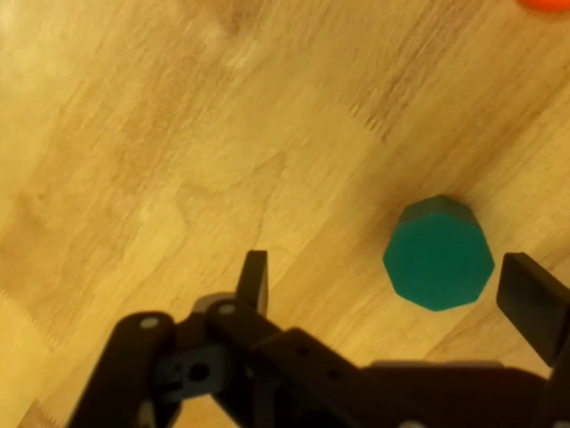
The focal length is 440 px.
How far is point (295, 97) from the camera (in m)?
0.204
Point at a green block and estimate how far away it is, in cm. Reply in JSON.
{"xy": [437, 261], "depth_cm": 16.1}
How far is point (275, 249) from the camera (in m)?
0.220
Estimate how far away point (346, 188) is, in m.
0.204
